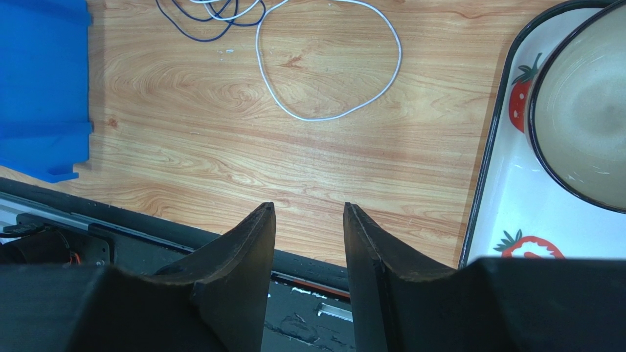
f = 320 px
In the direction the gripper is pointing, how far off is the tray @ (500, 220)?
6.1 cm
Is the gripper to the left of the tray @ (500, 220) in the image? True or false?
true
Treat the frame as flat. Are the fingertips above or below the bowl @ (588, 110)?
below
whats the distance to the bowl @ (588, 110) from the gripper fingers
23.0 cm
